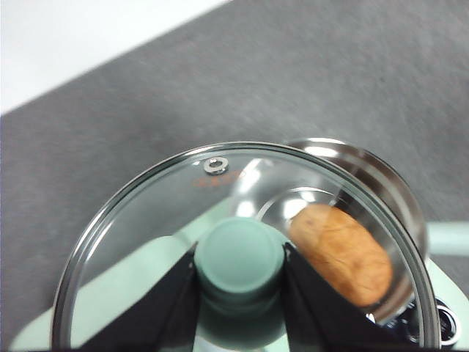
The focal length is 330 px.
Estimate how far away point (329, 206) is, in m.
0.171
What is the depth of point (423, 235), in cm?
25.2
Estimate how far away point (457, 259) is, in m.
0.388
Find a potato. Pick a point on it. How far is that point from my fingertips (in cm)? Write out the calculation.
Where the fingertips would meet: pixel (242, 256), depth ≈ 12.3 cm
Potato: pixel (342, 253), depth ≈ 16.3 cm
Ahead = object depth − fingertip depth = 16.3 − 12.3 = 4.0 cm
Right of the fingertips ≈ 4.9 cm
Down from the fingertips ≈ 0.8 cm
Distance = √(ahead² + right² + down²) = √(4.0² + 4.9² + 0.8²) = 6.4 cm
